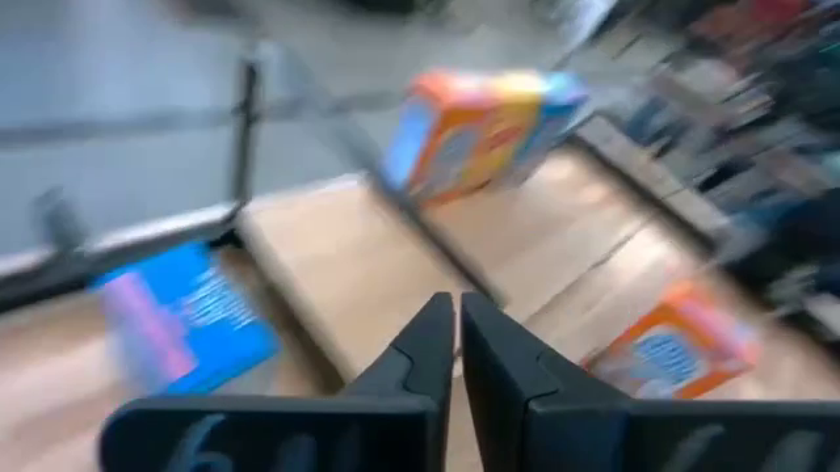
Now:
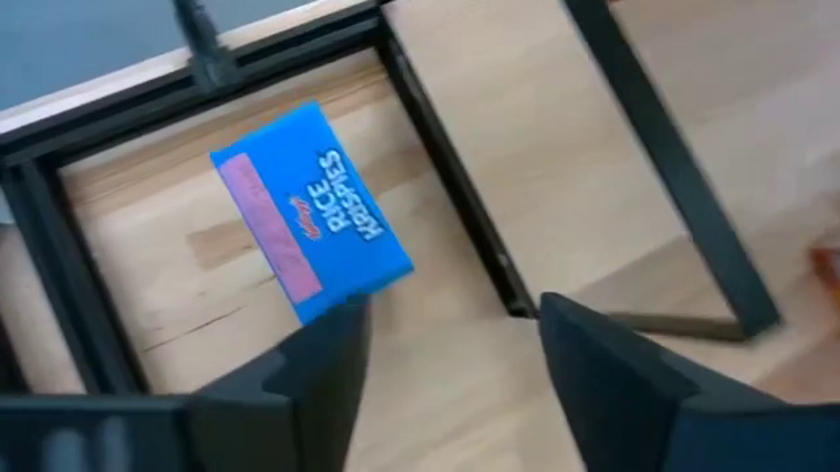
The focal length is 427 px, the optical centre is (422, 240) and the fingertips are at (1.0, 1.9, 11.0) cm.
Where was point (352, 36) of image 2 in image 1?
[207, 240]
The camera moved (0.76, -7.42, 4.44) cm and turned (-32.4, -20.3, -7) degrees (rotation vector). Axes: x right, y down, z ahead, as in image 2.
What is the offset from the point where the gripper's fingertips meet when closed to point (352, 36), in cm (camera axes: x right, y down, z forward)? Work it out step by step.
Same point in image 1: (207, 240)
Lens distortion: small
Without the rotation = (207, 240) rotated by (32.4, 20.3, 7) degrees = (372, -38)
Shift in y = -38 - 36 = -74 px
Pixels from centre = -38 - 240 = -278 px
Depth = (focal length * move down - pixels from centre * move ahead) / shift = (427 * (-7.42) - (-278) * 4.44) / (-74) = (-3168.34 - (-1234.32)) / (-74) = -1934.02 / (-74) = 26.1 cm
Right of the camera ≈ -4.4 cm
Down from the camera ≈ -12.7 cm
Offset = (right, down, depth) - fingertips = (-4.4, -12.7, 26.1) - (1.0, 1.9, 11.0) = (-5.4, -14.6, 15.1) cm
If I closed now, would that point be between the fingertips? no
